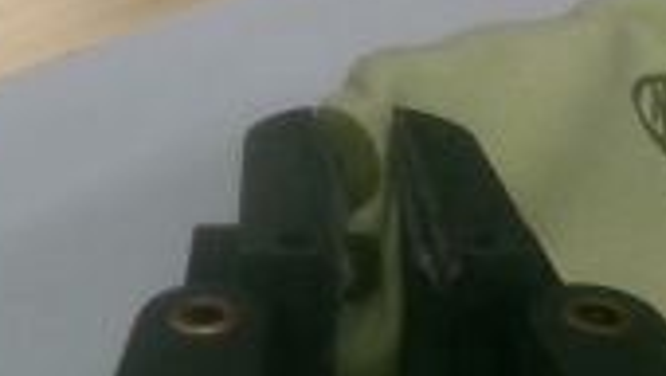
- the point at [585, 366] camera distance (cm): 6.5
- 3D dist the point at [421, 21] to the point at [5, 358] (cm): 18.2
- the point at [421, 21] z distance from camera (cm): 30.6
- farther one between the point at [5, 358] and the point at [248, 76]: point at [248, 76]
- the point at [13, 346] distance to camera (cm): 20.5
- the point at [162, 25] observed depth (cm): 28.4
